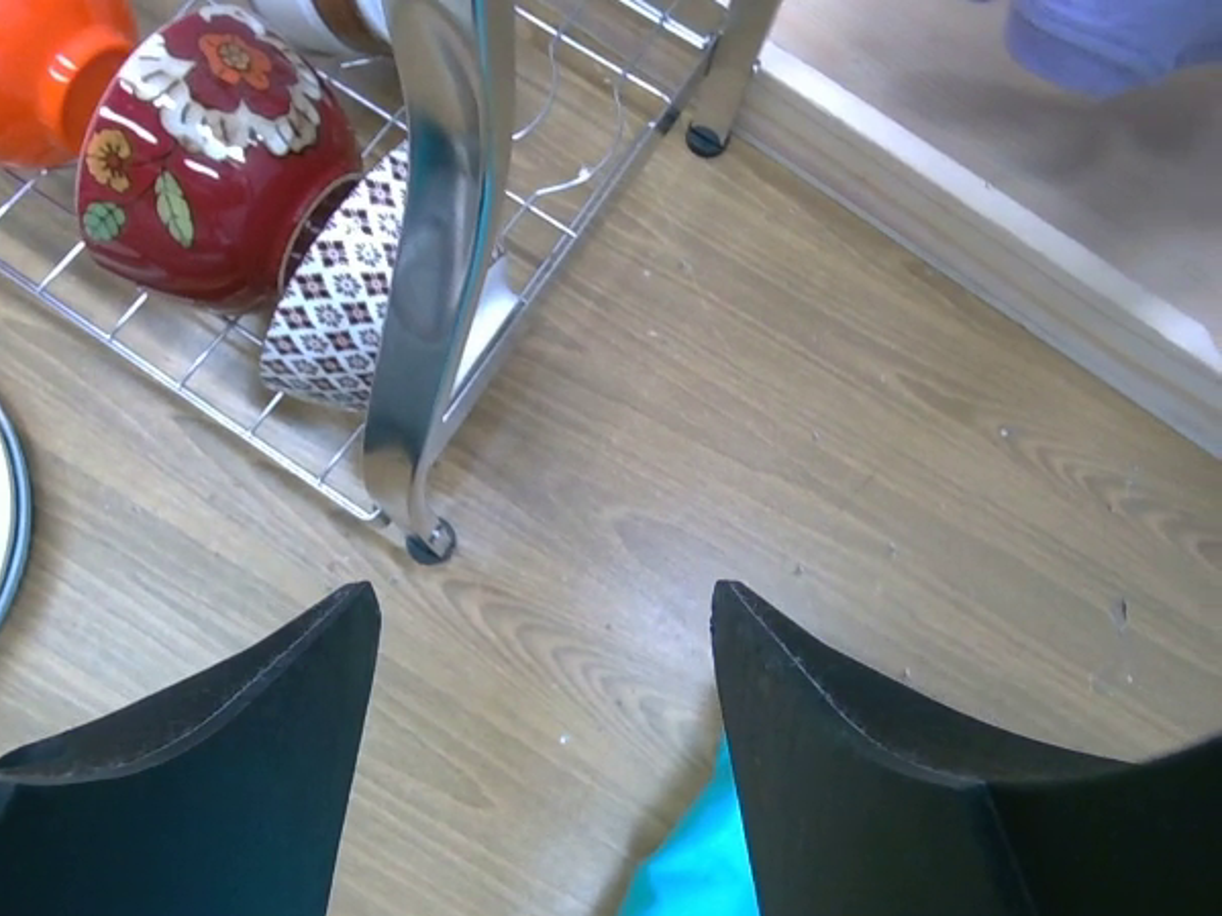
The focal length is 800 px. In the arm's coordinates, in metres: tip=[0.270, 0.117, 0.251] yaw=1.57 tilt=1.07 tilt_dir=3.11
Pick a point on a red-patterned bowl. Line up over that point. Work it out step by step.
Red-patterned bowl: at (223, 151)
Where the gripper would land: (533, 636)
Gap right in the image ≈ -0.106 m
Gap up in the image ≈ 0.156 m
Image right, in the arm's axes = (cos(yaw), sin(yaw)) = (cos(1.57), sin(1.57)) = (0.001, 1.000)
Image up, in the arm's axes = (-sin(yaw), cos(yaw)) = (-1.000, 0.001)
Move = gap right * image right + gap up * image up = -0.106 * (0.001, 1.000) + 0.156 * (-1.000, 0.001) = (-0.156, -0.106) m
Goal = tip + move = (0.270, 0.117) + (-0.156, -0.106) = (0.114, 0.011) m
Length of the move = sqrt((-0.156)^2 + (-0.106)^2) = 0.189 m
Lined up before the move (within 0.02 m)? 0.189 >= 0.02, so no
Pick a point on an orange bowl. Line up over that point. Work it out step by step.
Orange bowl: at (13, 72)
Where the gripper would land: (533, 636)
Gap right in the image ≈ -0.199 m
Gap up in the image ≈ 0.209 m
Image right, in the arm's axes = (cos(yaw), sin(yaw)) = (cos(1.57), sin(1.57)) = (0.001, 1.000)
Image up, in the arm's axes = (-sin(yaw), cos(yaw)) = (-1.000, 0.001)
Move = gap right * image right + gap up * image up = -0.199 * (0.001, 1.000) + 0.209 * (-1.000, 0.001) = (-0.209, -0.199) m
Goal = tip + move = (0.270, 0.117) + (-0.209, -0.199) = (0.061, -0.082) m
Length of the move = sqrt((-0.209)^2 + (-0.199)^2) = 0.289 m
Lined up before the move (within 0.02 m)? 0.289 >= 0.02, so no
